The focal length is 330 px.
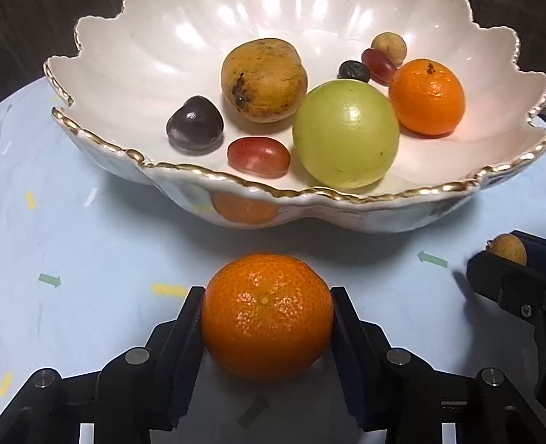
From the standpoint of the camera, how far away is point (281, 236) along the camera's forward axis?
0.15 m

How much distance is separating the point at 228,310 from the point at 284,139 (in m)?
0.11

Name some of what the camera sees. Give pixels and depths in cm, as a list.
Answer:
- mandarin [267,319]: 9.3 cm
- dark plum [194,124]: 15.4 cm
- yellow-brown fruit [263,81]: 15.0 cm
- white scalloped bowl [324,193]: 8.5 cm
- green fruit [344,133]: 12.2 cm
- cloth [4,265]: 13.6 cm

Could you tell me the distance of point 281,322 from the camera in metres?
0.09

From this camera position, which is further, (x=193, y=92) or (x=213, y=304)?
(x=193, y=92)

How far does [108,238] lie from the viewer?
14.8 centimetres

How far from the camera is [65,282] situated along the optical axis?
13.4 cm

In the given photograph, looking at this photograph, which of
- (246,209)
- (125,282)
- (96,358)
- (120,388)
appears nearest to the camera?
(120,388)

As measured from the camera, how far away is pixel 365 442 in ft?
0.32

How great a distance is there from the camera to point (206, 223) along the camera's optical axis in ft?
0.50

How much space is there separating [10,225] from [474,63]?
316 millimetres

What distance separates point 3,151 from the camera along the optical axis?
18.6 cm

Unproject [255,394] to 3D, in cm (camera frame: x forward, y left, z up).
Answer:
(11.1, 0.6, -6.5)

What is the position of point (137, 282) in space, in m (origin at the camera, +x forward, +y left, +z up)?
(0.136, 0.060, -0.028)

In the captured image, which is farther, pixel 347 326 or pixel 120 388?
pixel 347 326

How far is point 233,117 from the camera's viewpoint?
182 mm

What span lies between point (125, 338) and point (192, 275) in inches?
1.60

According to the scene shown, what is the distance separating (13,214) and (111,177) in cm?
7.3
